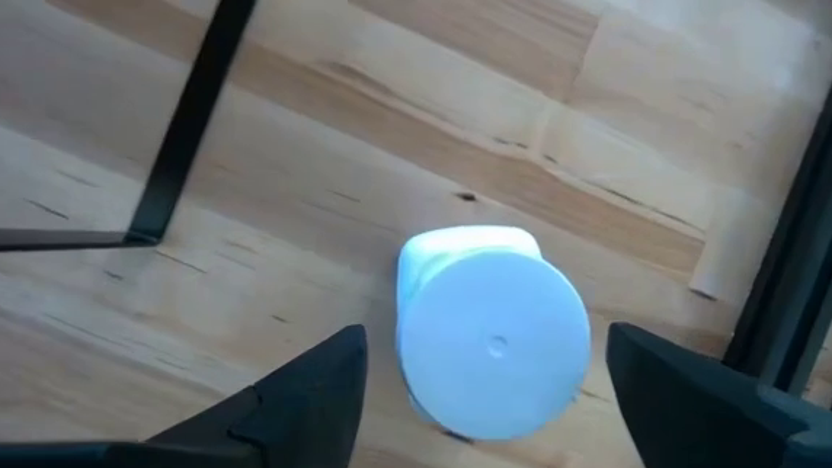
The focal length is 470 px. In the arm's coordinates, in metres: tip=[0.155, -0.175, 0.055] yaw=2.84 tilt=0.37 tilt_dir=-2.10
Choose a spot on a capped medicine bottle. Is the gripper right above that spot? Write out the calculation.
Capped medicine bottle: at (493, 349)
Where the gripper would land: (496, 343)
Offset right in the image ≈ -0.004 m
Offset up in the image ≈ 0.002 m
Image right, in the arm's axes = (cos(yaw), sin(yaw)) = (cos(2.84), sin(2.84)) = (-0.955, 0.297)
Image up, in the arm's axes = (-sin(yaw), cos(yaw)) = (-0.297, -0.955)
Move = offset right · image right + offset up · image up = -0.004 · (-0.955, 0.297) + 0.002 · (-0.297, -0.955) = (0.003, -0.003) m
Goal = tip + move = (0.155, -0.175) + (0.003, -0.003) = (0.158, -0.178) m
Distance to move = √(0.003² + (-0.003)²) = 0.004 m
Lined up (within 0.02 m)? 0.004 < 0.02, so yes
